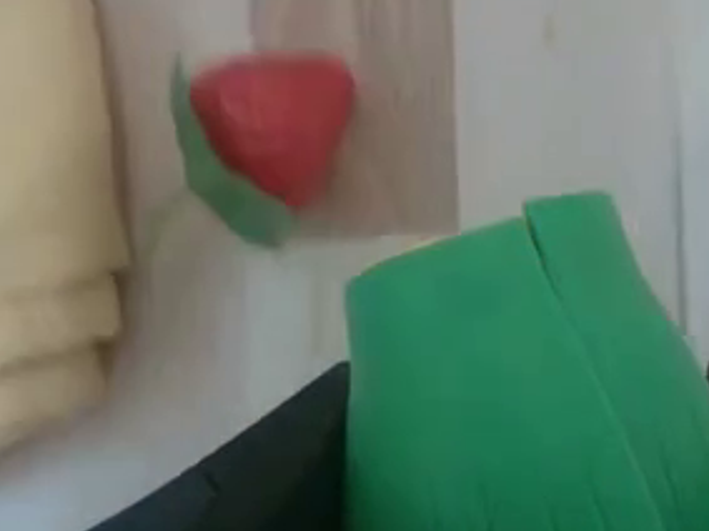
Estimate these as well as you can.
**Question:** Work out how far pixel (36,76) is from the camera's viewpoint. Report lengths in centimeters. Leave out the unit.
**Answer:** 17.8

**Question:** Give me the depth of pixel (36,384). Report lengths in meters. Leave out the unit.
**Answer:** 0.170

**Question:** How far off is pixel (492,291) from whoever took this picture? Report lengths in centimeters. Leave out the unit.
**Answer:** 8.2

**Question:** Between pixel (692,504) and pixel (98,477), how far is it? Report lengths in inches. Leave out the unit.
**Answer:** 5.8

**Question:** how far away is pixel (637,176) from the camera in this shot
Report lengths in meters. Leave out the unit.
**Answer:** 0.151

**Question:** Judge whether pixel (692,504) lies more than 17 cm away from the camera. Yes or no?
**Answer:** no

